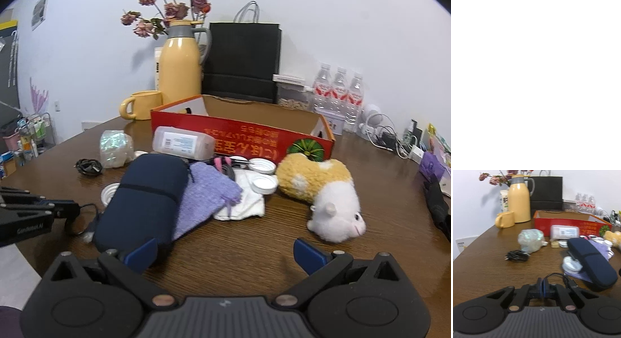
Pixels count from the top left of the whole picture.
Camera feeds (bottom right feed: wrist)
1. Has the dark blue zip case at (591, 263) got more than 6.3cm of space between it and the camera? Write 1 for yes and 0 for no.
1
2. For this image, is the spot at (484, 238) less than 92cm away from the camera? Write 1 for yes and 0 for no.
1
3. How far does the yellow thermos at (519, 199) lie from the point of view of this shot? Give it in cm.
Approx. 48.5cm.
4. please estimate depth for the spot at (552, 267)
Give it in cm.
Approx. 20.7cm.
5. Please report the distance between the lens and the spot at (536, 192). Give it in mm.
Approx. 590mm.
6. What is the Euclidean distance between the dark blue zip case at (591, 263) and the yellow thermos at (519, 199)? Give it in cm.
Approx. 50.8cm.
